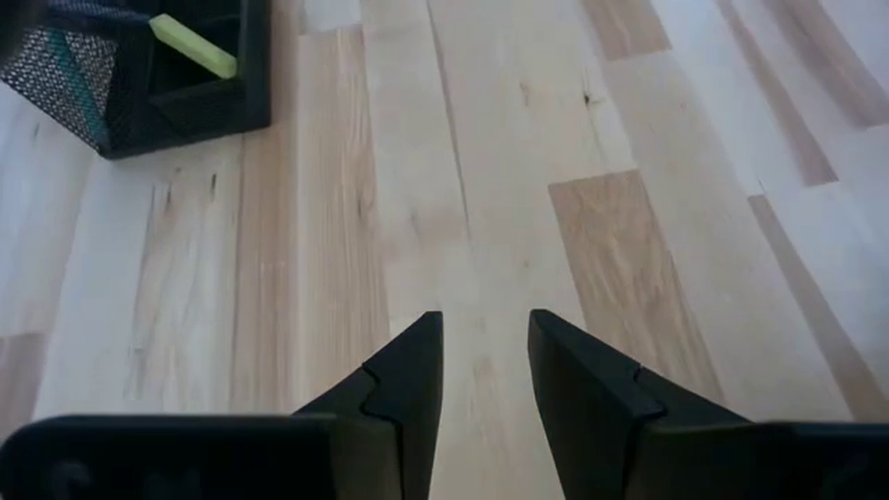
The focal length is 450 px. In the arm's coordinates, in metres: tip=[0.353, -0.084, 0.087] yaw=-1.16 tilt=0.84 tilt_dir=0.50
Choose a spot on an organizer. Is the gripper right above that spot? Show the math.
Organizer: pixel (139, 70)
Going straight down, the gripper lands at: (493, 401)
Offset right in the picture ≈ -0.180 m
Offset up in the picture ≈ 0.163 m
Picture right, in the arm's axes = (cos(yaw), sin(yaw)) = (cos(-1.16), sin(-1.16)) = (0.399, -0.917)
Picture up, in the arm's axes = (-sin(yaw), cos(yaw)) = (0.917, 0.399)
Move = offset right · picture right + offset up · picture up = -0.180 · (0.399, -0.917) + 0.163 · (0.917, 0.399) = (0.078, 0.230) m
New position = tip + move = (0.353, -0.084) + (0.078, 0.230) = (0.431, 0.146) m
Distance to move = √(0.078² + 0.230²) = 0.243 m
Lined up (within 0.02 m)? 0.243 ≥ 0.02, so no
